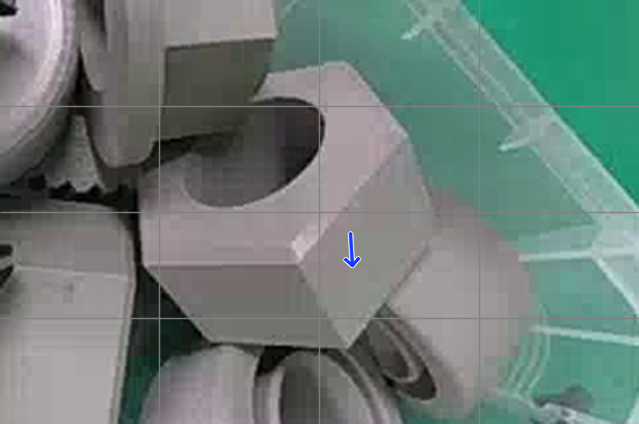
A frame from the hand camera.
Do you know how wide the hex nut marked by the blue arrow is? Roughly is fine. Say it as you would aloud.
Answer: eighty-eight millimetres
